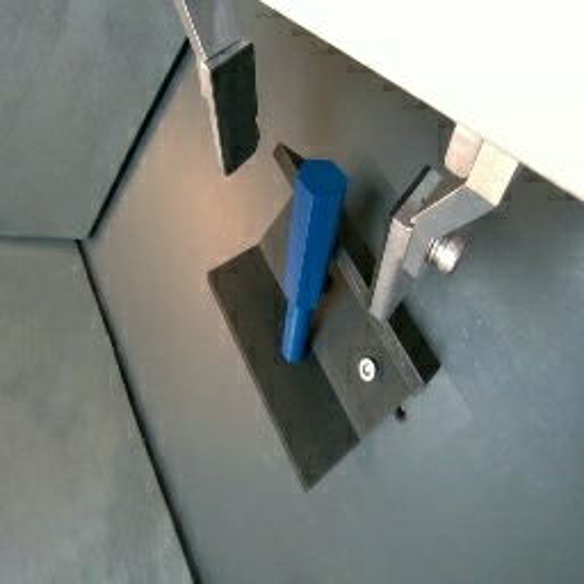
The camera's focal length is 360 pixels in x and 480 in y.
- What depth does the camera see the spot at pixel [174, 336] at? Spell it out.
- Twelve inches.
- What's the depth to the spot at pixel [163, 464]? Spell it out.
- Twelve inches.
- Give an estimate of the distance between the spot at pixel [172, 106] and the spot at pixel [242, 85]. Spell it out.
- Seven inches.
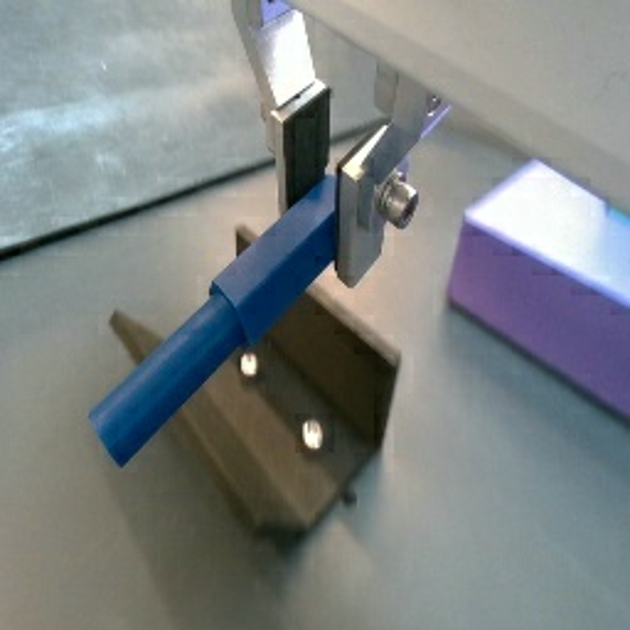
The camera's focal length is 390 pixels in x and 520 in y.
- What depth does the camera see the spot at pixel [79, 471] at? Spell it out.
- Seven inches.
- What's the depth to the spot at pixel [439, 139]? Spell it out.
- Twenty-one inches.
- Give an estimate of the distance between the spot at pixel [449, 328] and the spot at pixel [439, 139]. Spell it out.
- Thirteen inches.
